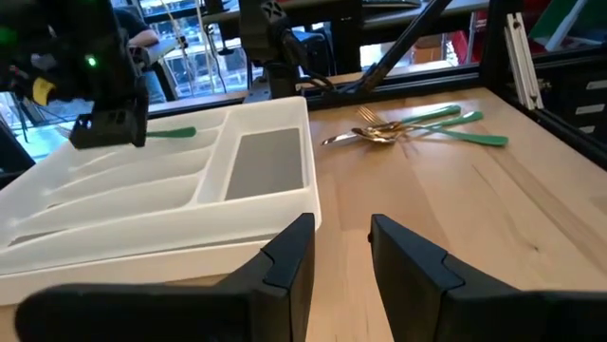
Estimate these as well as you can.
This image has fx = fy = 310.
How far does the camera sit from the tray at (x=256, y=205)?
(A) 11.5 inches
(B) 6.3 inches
(A)
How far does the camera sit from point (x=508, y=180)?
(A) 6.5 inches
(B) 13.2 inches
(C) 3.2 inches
(B)
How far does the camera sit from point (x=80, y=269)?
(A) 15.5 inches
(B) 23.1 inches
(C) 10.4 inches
(C)
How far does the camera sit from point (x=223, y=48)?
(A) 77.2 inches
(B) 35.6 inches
(B)
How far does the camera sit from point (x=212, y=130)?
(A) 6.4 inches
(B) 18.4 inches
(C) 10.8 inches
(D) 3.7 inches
(B)
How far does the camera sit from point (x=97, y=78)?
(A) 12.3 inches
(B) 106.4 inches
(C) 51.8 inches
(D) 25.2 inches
(A)
